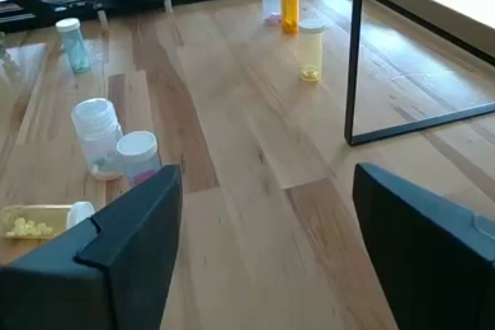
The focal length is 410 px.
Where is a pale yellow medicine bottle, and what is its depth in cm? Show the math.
Position in the image: (310, 38)
Edge pixels: (308, 80), (312, 19)
Size in the image = √((312 - 308)² + (80 - 19)²) = 61 px
True size ≈ 6.5 cm
Depth = focal length × true size / size in the image = 410 × 6.5 / 61 = 43.7 cm
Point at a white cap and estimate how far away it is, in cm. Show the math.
Position in the image: (138, 142)
Edge pixels: (117, 151), (155, 142)
Size in the image = √((155 - 117)² + (151 - 142)²) = 39 px
True size ≈ 2.5 cm
Depth = focal length × true size / size in the image = 410 × 2.5 / 39 = 26.3 cm
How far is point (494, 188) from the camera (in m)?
0.295
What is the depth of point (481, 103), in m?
0.384
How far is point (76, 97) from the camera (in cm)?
45.6
